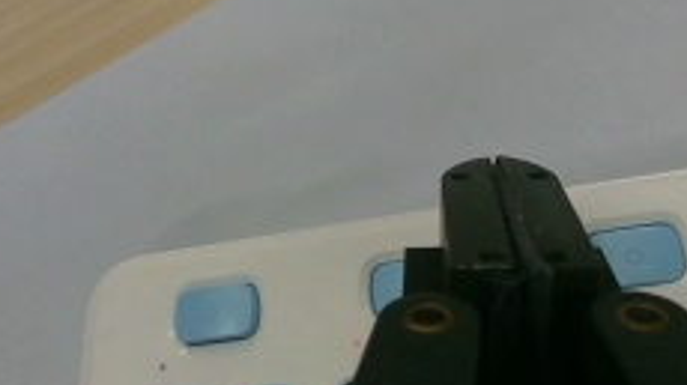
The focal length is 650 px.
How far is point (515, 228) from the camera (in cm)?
8.7
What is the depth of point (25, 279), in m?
0.18
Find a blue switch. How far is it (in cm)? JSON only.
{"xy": [219, 308], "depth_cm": 13.2}
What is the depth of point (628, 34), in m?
0.17
